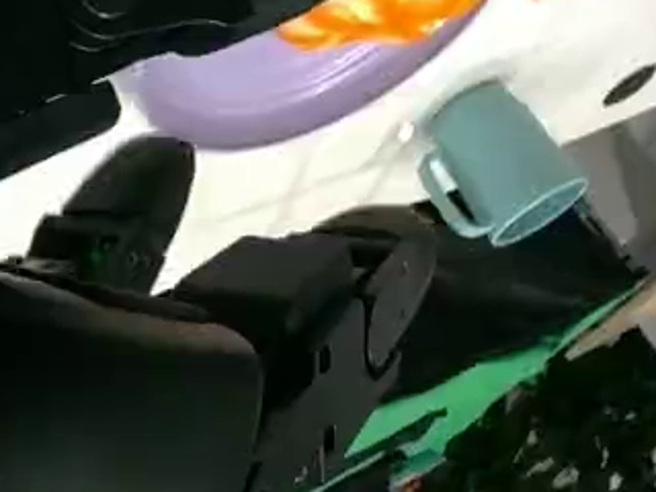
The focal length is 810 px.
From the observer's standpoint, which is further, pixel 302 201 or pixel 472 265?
pixel 472 265

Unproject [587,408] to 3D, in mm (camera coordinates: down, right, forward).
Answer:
(764, 1222, 3968)

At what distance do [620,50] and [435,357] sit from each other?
0.515 meters

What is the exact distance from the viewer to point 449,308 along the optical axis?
1082mm

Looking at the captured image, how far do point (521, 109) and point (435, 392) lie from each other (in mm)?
576

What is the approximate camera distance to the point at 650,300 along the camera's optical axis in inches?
75.50

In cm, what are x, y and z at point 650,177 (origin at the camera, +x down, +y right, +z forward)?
(-16.3, 74.6, 189.7)

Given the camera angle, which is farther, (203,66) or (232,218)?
(232,218)

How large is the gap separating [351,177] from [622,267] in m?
0.733

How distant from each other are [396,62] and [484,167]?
0.476 ft

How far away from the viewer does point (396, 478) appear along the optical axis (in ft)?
5.161

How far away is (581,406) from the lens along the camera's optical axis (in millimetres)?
3985

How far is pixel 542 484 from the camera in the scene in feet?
13.128

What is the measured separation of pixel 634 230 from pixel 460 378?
101.9cm

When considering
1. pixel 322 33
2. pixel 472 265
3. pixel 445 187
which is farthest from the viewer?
pixel 472 265

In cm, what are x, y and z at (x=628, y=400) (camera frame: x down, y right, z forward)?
(71.0, 138.8, 389.2)

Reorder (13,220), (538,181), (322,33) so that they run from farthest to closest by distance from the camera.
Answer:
(538,181)
(13,220)
(322,33)

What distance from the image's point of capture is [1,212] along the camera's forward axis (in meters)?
0.384

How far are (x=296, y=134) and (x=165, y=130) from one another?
0.287 feet

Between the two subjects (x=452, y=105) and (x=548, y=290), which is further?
(x=548, y=290)

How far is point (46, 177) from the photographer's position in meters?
0.378

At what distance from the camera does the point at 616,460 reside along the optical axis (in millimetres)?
3943

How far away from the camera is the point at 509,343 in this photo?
3.591 feet
